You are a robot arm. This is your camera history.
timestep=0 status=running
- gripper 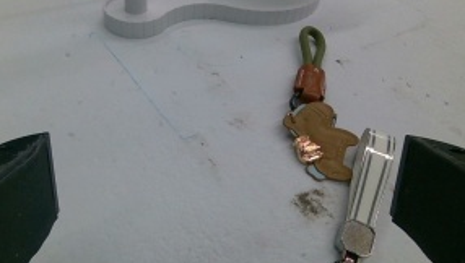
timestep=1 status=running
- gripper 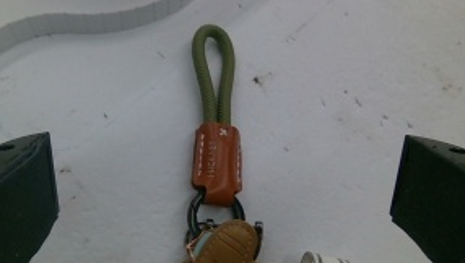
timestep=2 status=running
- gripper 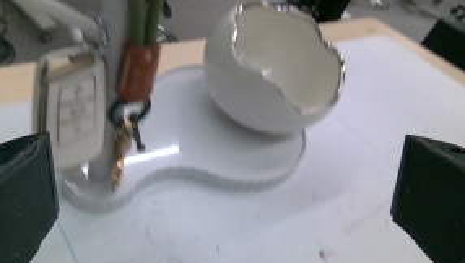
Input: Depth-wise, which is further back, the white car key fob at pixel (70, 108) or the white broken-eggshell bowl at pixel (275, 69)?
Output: The white broken-eggshell bowl
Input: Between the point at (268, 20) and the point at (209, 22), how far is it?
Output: About 1732 mm
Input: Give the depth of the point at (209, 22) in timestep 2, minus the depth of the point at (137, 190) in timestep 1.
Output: 1835 mm
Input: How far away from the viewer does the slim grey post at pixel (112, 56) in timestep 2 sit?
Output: About 182 mm
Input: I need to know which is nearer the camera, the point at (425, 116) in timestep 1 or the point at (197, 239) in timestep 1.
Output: The point at (197, 239) in timestep 1
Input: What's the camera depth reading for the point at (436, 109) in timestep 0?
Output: About 296 mm
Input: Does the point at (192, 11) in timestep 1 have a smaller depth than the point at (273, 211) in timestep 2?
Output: Yep
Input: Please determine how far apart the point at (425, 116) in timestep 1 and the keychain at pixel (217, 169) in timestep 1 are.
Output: About 130 mm
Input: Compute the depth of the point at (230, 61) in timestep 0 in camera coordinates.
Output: About 298 mm
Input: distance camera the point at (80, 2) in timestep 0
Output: About 330 mm
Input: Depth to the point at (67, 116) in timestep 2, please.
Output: About 174 mm
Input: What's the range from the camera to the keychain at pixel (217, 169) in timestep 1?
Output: About 163 mm
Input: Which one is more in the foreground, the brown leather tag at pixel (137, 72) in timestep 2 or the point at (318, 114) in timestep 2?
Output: The brown leather tag at pixel (137, 72) in timestep 2
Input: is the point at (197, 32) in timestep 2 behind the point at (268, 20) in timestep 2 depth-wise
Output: Yep
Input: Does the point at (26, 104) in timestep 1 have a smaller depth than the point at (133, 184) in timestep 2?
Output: Yep
